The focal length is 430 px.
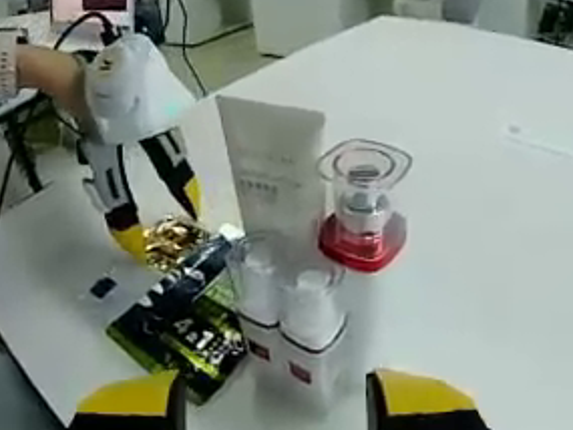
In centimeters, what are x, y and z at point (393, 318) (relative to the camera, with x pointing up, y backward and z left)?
(-8.0, -31.3, -8.2)

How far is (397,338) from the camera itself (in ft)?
0.979

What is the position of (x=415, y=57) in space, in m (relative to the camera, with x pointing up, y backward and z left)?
(0.319, -0.796, -0.264)

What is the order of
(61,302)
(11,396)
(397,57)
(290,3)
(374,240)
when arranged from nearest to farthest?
(374,240), (11,396), (61,302), (397,57), (290,3)

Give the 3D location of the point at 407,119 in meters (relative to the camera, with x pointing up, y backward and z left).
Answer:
(0.134, -0.574, -0.171)

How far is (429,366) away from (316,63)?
65.5 centimetres

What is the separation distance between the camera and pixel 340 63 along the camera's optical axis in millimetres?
786

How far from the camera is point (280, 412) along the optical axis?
26.0 centimetres

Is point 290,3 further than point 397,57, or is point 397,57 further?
point 290,3

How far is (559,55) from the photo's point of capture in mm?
802

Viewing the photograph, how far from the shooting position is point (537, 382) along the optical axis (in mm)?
247

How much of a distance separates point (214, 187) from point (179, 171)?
0.092 meters

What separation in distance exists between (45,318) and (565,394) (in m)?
0.428

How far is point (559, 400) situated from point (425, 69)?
0.651 m

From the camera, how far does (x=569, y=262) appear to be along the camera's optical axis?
1.084ft

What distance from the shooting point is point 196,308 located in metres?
0.333

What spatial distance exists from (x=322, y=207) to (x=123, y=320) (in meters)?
0.217

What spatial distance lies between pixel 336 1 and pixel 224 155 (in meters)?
2.307

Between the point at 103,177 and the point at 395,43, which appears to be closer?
the point at 103,177

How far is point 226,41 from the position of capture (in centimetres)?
351.5

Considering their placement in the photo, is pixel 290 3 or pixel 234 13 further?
pixel 234 13

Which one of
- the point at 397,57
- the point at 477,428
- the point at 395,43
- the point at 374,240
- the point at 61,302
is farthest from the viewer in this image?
the point at 395,43

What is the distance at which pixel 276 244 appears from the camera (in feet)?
0.712
